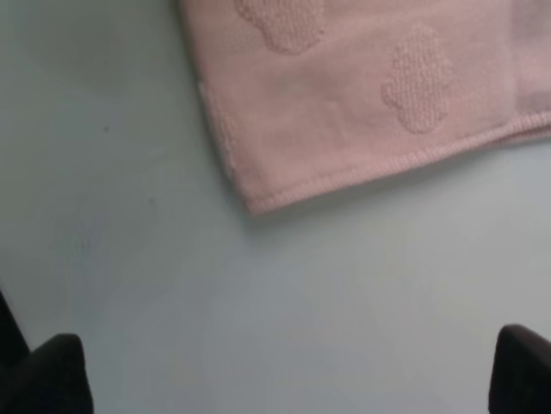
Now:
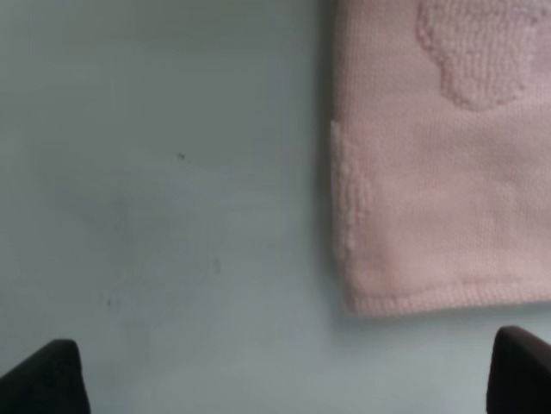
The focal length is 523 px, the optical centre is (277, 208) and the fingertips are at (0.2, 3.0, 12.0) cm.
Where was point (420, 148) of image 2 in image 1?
[264, 88]
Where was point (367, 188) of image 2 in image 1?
[232, 123]
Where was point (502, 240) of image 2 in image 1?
[339, 141]
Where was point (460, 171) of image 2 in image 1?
[296, 98]
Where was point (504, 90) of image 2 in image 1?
[309, 37]
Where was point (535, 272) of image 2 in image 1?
[367, 159]
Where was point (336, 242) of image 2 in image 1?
[223, 166]
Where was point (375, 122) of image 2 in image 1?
[227, 77]
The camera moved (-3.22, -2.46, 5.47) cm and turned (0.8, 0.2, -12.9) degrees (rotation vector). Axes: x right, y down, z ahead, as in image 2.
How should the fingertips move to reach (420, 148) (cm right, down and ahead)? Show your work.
In image 1: (264, 88)
Lens distortion: small
Without the rotation = (264, 88) rotated by (-0.8, -0.2, 12.9) degrees = (288, 96)
Parallax in x = 288 - 420 = -132 px
Pixels from centre = 288 - 277 = 11 px
Depth = (focal length · move right - pixels from centre · move ahead) / parallax = (523 · (-3.22) - 11 · 5.47) / (-132) = (-1684.06 - 60.17) / (-132) = -1744.23 / (-132) = 13.2 cm
Right of the camera = (x - centre x) · depth / focal length = (420 - 277) · 13.2 / 523 = 3.6 cm
Down from the camera = (y - centre y) · depth / focal length = (148 - 208) · 13.2 / 523 = -1.5 cm
Offset = (right, down, depth) - fingertips = (3.6, -1.5, 13.2) - (0.2, 3.0, 12.0) = (3.4, -4.5, 1.2) cm
Between the fingers? no
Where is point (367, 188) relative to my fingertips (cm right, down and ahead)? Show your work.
In image 1: (232, 123)
Lens distortion: small
Without the rotation = (232, 123) rotated by (-0.8, -0.2, 12.9) degrees = (250, 122)
Parallax in x = 250 - 367 = -117 px
Pixels from centre = 250 - 277 = -27 px
Depth = (focal length · move right - pixels from centre · move ahead) / parallax = (523 · (-3.22) - (-27) · 5.47) / (-117) = (-1684.06 - (-147.69)) / (-117) = -1536.37 / (-117) = 13.1 cm
Right of the camera = (x - centre x) · depth / focal length = (367 - 277) · 13.1 / 523 = 2.3 cm
Down from the camera = (y - centre y) · depth / focal length = (188 - 208) · 13.1 / 523 = -0.5 cm
Offset = (right, down, depth) - fingertips = (2.3, -0.5, 13.1) - (0.2, 3.0, 12.0) = (2.1, -3.5, 1.1) cm
Between the fingers? no
